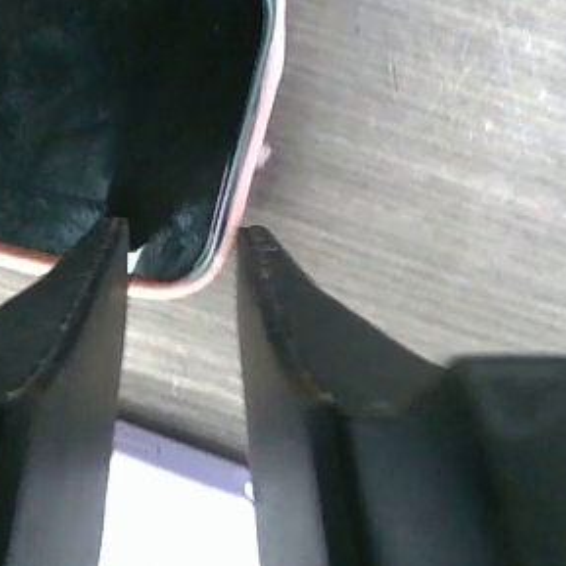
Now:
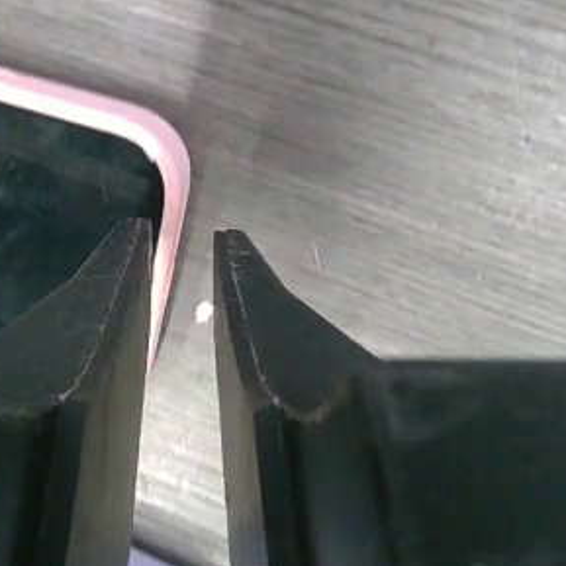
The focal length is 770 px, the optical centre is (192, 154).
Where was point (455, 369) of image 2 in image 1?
on the gripper
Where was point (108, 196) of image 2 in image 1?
[189, 26]
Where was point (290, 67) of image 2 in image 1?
out of view
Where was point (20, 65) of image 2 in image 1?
out of view
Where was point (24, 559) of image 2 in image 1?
on the gripper
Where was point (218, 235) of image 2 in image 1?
on the gripper
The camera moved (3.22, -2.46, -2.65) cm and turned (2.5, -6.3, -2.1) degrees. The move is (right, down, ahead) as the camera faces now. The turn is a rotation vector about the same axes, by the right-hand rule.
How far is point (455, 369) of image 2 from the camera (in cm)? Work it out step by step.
In image 1: it moves with the camera, so can't triangulate
Depth ≈ 3.5 cm
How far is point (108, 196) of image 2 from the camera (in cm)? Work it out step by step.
In image 1: (189, 26)
Lens distortion: small
Corrected for the turn = (189, 26) rotated by (-2.5, 6.3, 2.1) degrees = (278, 61)
Disparity in x = 278 - 108 = 170 px
Pixels from centre = 278 - 192 = 86 px
Depth = (focal length * move right - pixels from centre * move ahead) / disparity = (770 * 3.22 - 86 * (-2.65)) / 170 = (2479.4 - (-227.9)) / 170 = 2707.3 / 170 = 15.9 cm
